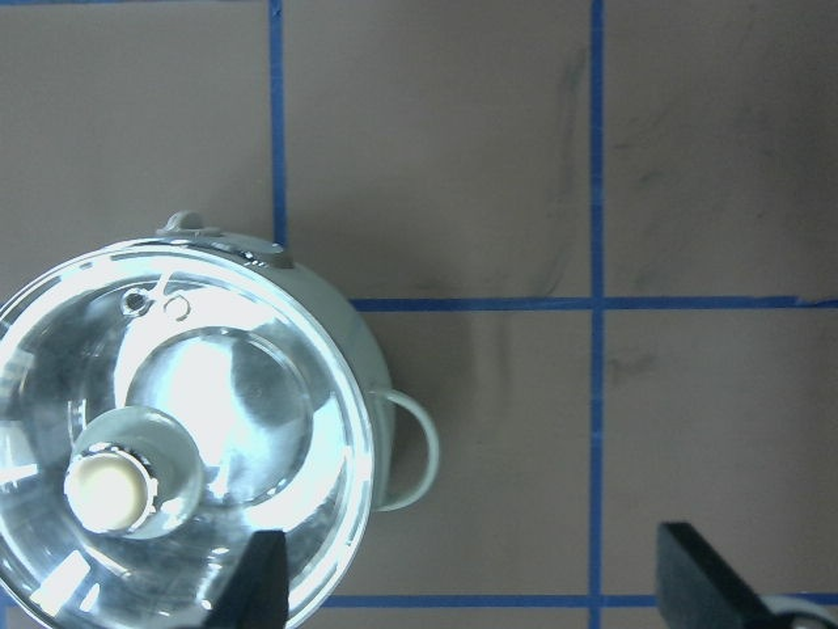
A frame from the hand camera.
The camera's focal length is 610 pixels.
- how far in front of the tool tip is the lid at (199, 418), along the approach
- Around 247 millimeters to go.
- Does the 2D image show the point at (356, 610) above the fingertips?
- No.
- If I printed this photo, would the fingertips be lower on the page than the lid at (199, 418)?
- Yes.
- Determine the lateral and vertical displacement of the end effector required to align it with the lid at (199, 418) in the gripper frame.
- Shift 163 millimeters left and 35 millimeters down.
